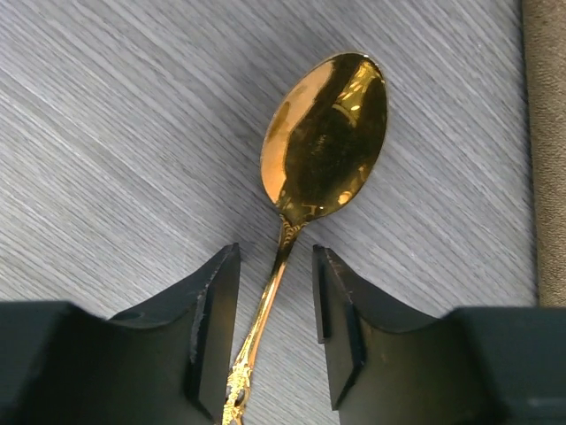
Q1. How far are the point at (x=257, y=47) and the point at (x=216, y=220) from each other?
A) 1.4 inches
B) 2.8 inches
C) 5.5 inches
A1. B) 2.8 inches

Q2. How far apart, point to point, are the point at (x=136, y=232) and the point at (x=98, y=42)?
A) 1.4 inches
B) 3.0 inches
C) 2.1 inches
A2. B) 3.0 inches

Q3. From where this photo was taken, how far away is the point at (x=505, y=232)?
A) 3.3 inches
B) 5.9 inches
C) 1.9 inches
A3. B) 5.9 inches

